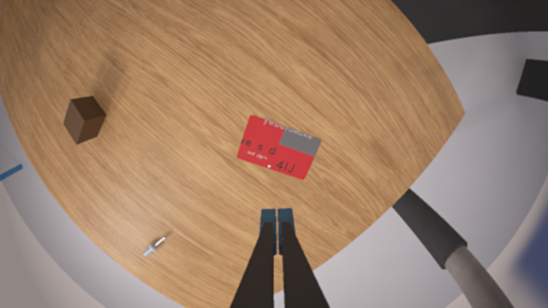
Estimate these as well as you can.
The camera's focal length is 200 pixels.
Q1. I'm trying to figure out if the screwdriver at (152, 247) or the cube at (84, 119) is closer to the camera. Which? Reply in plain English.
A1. The closer one is the cube.

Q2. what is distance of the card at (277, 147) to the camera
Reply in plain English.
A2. That's 22.7 centimetres.

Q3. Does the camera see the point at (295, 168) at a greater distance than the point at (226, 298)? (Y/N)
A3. N.

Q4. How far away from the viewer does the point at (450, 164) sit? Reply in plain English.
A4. Roughly 99.1 centimetres.

